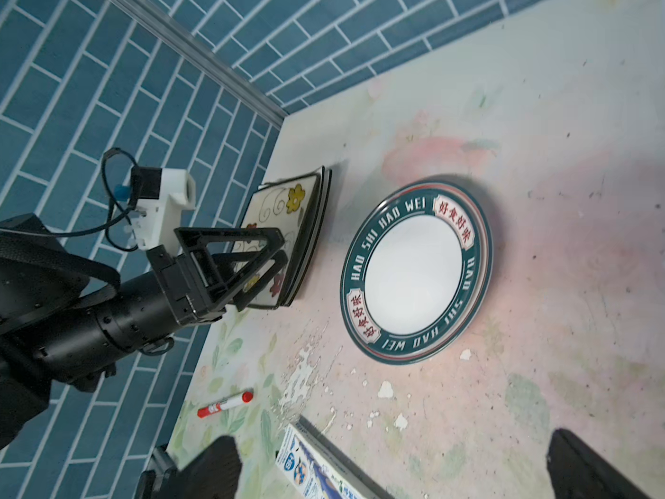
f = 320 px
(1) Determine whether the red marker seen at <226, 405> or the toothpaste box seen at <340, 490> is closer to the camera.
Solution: the toothpaste box
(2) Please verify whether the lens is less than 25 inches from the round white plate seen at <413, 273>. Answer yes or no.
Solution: yes
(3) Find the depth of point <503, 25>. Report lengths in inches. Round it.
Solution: 16 inches
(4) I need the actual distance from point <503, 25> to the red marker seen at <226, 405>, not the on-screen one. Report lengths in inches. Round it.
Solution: 26 inches
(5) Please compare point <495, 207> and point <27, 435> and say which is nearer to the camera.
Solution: point <495, 207>
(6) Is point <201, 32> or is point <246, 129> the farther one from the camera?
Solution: point <246, 129>
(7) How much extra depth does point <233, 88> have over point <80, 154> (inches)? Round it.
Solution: 5 inches
